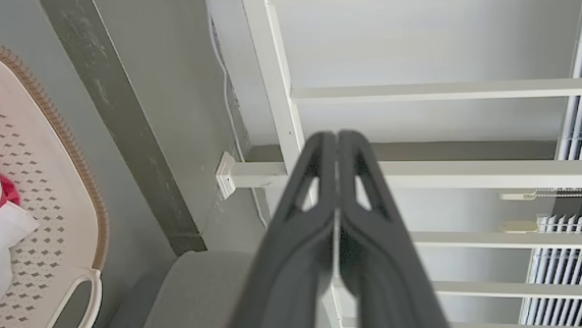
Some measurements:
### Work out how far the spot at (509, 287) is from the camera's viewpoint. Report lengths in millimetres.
About 1135 millimetres.

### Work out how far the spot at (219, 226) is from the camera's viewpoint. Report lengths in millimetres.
About 1038 millimetres.

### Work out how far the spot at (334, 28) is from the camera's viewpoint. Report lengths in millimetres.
About 1040 millimetres.

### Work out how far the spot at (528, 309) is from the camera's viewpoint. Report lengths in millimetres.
About 1252 millimetres.

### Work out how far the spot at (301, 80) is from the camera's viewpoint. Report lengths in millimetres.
About 1145 millimetres.

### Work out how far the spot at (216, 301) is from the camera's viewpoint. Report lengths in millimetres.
About 715 millimetres.

